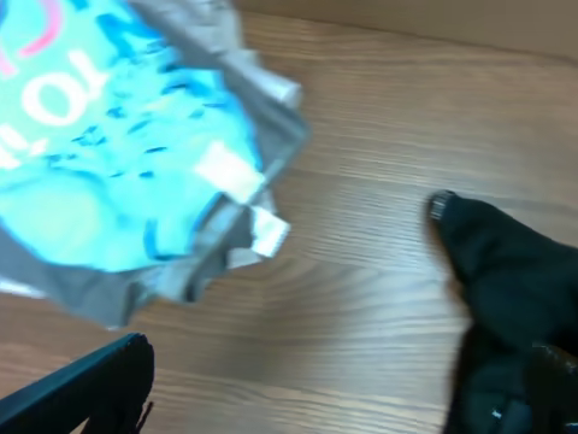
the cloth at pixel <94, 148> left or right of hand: left
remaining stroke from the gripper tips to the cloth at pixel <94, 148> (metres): 0.223
